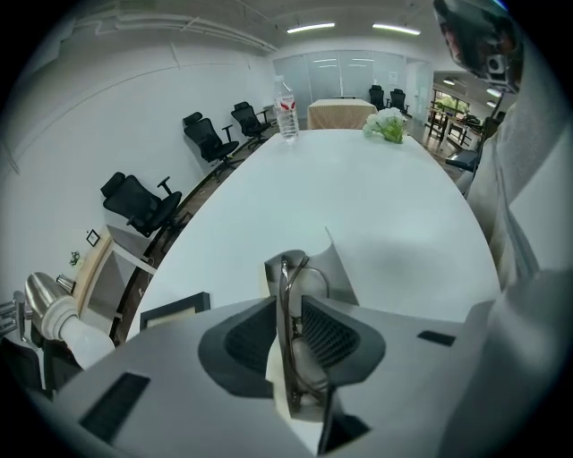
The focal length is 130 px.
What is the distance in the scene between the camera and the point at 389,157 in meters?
0.282

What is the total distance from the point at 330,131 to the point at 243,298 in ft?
2.063

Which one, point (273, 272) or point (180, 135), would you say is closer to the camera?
point (273, 272)

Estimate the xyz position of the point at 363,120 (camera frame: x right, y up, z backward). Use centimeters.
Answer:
(88.1, 125.4, -115.7)

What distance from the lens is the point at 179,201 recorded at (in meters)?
1.180

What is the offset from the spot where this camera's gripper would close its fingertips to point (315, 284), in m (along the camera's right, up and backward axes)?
(0.025, -0.009, -0.038)

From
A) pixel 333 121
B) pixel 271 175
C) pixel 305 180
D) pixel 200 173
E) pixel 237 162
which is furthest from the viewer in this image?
pixel 237 162

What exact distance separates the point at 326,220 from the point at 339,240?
39 mm

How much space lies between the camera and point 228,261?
18.9 centimetres

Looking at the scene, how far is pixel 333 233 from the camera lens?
184mm

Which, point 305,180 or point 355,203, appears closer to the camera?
point 355,203

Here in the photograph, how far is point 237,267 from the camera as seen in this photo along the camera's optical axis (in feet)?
0.593

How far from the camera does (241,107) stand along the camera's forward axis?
2203mm

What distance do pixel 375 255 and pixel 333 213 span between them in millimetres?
89

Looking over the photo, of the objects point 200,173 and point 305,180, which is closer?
point 305,180

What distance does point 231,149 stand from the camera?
1.858 metres

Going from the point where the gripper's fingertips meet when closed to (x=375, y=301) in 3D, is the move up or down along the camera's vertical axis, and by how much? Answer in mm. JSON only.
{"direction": "down", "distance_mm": 25}

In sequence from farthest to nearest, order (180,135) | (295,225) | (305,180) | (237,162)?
(237,162) > (180,135) > (305,180) > (295,225)

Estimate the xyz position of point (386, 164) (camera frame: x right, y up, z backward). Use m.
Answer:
(0.244, 0.161, -0.266)

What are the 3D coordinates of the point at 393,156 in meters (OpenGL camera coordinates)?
(0.290, 0.199, -0.283)

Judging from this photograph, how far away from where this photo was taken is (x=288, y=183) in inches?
10.91

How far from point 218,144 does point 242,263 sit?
8.712 ft

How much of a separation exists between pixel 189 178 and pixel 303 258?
2.534 meters

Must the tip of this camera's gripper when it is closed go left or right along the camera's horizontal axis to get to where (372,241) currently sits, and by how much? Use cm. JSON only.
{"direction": "right", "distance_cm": 10.8}

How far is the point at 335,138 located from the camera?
40.6 cm

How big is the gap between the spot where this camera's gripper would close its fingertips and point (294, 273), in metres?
0.047

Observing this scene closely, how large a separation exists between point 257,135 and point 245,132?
25.9cm
